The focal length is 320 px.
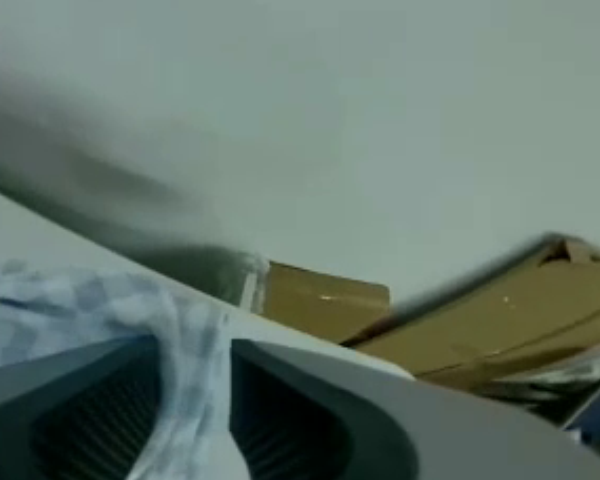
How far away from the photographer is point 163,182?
0.321 metres

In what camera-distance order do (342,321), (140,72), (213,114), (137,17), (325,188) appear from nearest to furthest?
(137,17)
(140,72)
(213,114)
(325,188)
(342,321)

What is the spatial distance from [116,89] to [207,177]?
128 mm

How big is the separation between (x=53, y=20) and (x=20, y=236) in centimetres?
17.4

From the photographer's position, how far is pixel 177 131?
25.7 centimetres

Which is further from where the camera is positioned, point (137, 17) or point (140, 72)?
point (140, 72)

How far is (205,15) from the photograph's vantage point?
0.166 metres

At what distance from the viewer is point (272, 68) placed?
7.99 inches

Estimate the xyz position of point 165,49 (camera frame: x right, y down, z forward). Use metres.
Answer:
(-0.090, -0.136, 0.186)

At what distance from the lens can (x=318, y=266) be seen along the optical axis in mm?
461

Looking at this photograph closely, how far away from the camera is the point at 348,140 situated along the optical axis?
259 mm

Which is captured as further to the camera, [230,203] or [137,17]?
[230,203]

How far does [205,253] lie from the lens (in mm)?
462

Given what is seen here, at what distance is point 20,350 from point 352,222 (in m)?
0.318

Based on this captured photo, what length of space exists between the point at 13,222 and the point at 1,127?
0.852 feet

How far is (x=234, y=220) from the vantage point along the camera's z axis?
37.5cm

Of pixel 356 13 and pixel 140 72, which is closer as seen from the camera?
pixel 356 13

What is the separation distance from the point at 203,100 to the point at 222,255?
0.903 ft

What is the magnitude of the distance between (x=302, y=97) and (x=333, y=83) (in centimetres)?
2.6

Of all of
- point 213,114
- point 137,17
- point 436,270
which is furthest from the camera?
point 436,270

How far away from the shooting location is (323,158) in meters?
0.279

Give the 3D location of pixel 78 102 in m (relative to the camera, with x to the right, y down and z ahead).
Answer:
(-0.197, -0.124, 0.223)

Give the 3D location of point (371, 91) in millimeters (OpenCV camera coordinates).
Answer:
(55, -102, 217)
